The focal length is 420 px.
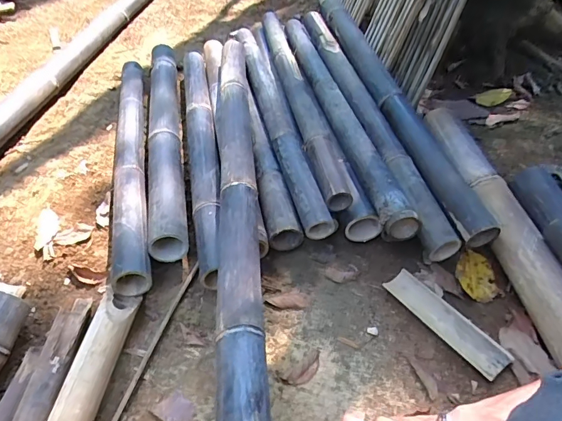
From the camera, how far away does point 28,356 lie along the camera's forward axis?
2.235 ft

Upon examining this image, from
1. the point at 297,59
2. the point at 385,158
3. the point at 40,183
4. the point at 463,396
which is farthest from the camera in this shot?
the point at 297,59

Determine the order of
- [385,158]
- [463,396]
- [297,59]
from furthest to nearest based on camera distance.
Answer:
[297,59] → [385,158] → [463,396]

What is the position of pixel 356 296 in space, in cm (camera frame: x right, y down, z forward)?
(14.3, 16.2, 79.0)

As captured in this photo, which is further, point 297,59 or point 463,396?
point 297,59

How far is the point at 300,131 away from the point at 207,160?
0.222 m

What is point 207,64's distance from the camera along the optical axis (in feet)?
4.269

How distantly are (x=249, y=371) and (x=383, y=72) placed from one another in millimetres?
854

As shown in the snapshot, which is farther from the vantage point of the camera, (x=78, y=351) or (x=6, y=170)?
(x=6, y=170)

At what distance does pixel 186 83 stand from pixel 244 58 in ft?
0.609

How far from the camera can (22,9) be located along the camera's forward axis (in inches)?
76.23

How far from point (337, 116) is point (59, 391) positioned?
767 mm

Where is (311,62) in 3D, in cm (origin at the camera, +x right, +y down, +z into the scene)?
(8.4, -40.7, 114.7)

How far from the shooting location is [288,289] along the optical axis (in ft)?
2.588

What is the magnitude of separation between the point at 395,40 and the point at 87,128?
878mm

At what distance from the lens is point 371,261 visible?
84.8 centimetres

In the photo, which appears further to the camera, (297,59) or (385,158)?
(297,59)

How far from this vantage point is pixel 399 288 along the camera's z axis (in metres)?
0.782

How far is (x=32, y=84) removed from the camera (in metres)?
1.296

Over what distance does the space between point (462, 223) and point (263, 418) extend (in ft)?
1.647

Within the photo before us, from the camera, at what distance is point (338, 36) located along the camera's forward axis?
119.3cm

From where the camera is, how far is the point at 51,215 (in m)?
0.949

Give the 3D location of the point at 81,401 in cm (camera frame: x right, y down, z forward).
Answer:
(-28.7, 27.5, 59.8)
